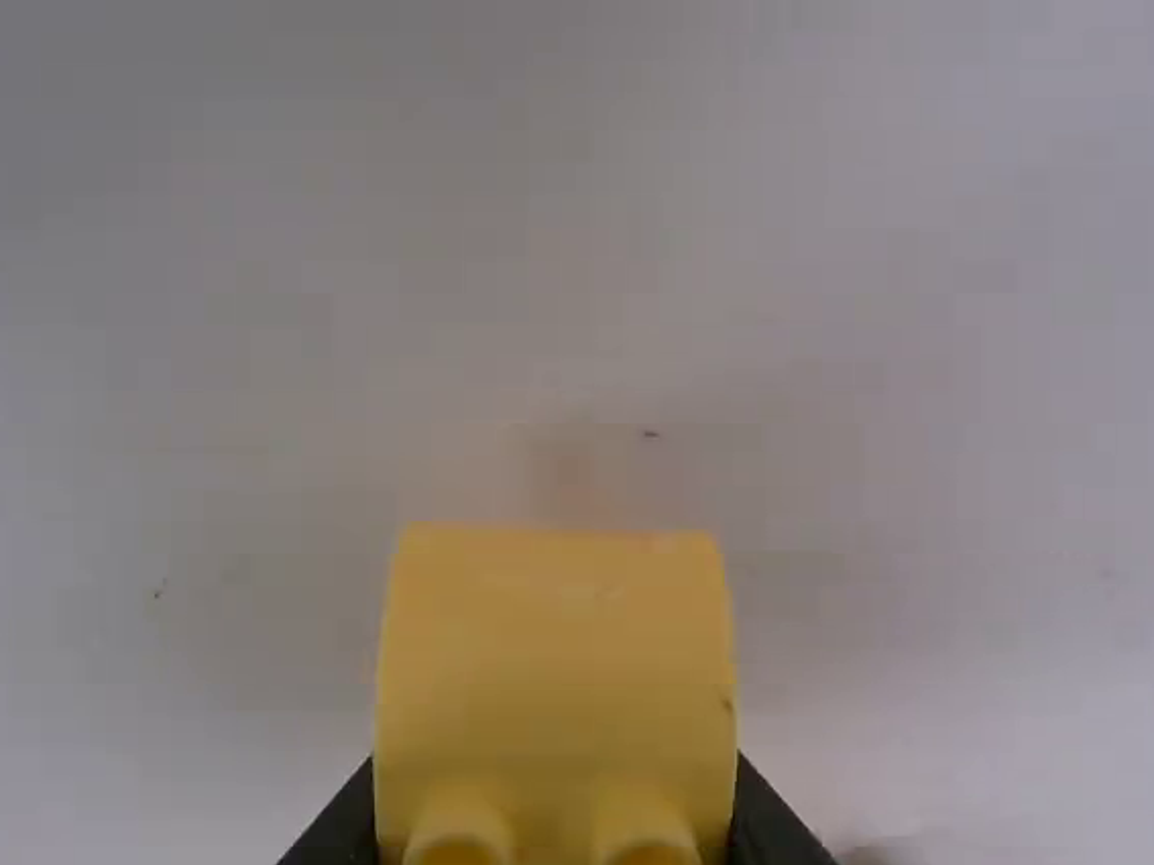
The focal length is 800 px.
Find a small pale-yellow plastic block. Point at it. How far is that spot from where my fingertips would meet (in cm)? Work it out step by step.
Where the fingertips would meet: pixel (550, 784), depth ~ 9.5 cm
Small pale-yellow plastic block: pixel (558, 723), depth ~ 7.1 cm
Ahead = object depth - fingertip depth = 7.1 - 9.5 = -2.4 cm
Right of the fingertips ~ 0.1 cm
Down from the fingertips ~ -1.4 cm
Straight-line distance = sqrt(ahead**2 + right**2 + down**2) = sqrt((-2.4)**2 + 0.1**2 + (-1.4)**2) = 2.8 cm
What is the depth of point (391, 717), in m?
0.071
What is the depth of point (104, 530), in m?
0.095
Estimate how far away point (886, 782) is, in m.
0.130
